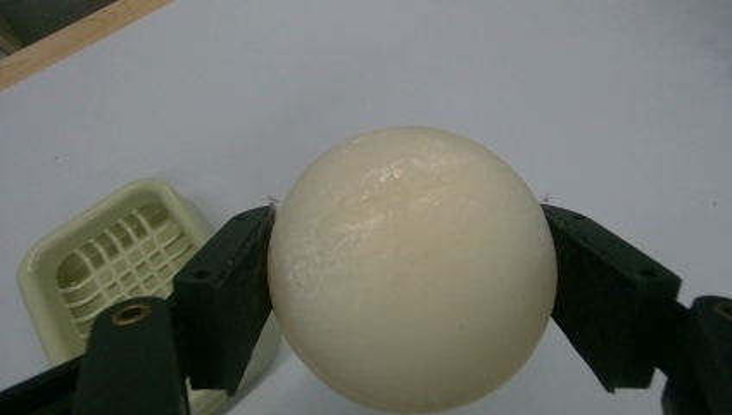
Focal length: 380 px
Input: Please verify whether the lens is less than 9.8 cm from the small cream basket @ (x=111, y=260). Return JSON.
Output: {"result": false}
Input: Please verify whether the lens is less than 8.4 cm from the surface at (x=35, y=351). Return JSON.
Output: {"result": false}
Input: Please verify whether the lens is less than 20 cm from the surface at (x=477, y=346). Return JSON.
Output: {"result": true}
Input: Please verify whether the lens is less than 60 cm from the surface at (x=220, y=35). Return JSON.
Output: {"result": true}
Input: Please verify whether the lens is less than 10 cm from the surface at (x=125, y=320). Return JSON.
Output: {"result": true}
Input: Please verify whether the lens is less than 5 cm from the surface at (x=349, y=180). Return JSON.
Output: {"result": false}
